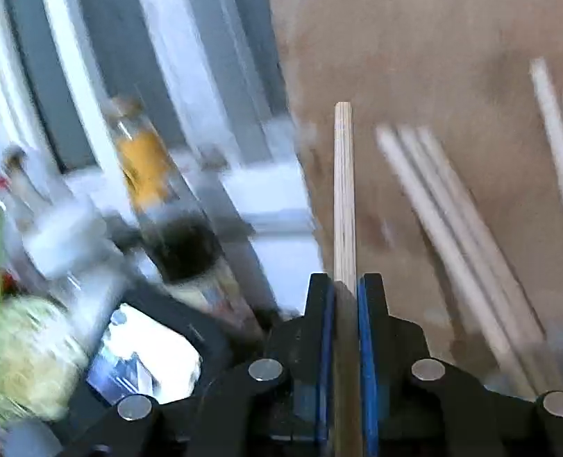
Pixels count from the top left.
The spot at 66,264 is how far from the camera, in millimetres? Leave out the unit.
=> 318
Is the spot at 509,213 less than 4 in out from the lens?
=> no
